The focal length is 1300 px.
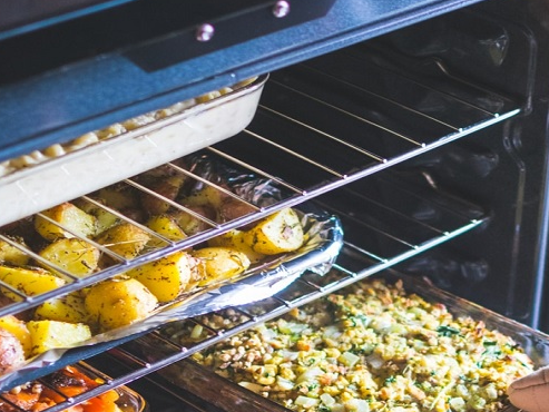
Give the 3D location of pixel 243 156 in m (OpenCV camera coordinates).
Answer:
(-0.04, -0.06, 1.64)

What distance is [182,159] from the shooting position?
1.59 metres

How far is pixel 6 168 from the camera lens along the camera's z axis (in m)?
1.17

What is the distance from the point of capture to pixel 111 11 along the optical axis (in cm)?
94

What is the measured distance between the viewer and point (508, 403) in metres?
1.42

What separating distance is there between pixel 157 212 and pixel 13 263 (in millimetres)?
184

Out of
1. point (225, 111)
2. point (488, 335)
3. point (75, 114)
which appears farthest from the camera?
point (488, 335)

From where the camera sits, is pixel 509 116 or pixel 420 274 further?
pixel 420 274

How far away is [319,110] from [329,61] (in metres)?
0.06

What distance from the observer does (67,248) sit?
137cm

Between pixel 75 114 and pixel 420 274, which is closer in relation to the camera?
pixel 75 114

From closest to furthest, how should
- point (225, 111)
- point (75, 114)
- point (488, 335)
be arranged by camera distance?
point (75, 114) → point (225, 111) → point (488, 335)

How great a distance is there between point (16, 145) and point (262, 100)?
74 cm

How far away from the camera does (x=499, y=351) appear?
4.96 ft

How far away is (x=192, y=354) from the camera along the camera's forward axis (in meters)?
1.42

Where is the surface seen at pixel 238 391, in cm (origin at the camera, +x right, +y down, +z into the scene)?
(-4, 21, 144)

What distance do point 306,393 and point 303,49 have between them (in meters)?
0.47

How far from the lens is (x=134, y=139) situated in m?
1.24

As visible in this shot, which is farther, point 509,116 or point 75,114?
point 509,116

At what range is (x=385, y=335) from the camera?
157 centimetres

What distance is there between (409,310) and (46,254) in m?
0.49

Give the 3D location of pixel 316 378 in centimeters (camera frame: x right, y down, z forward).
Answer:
(5, 19, 145)

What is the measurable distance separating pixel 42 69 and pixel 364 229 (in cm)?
87
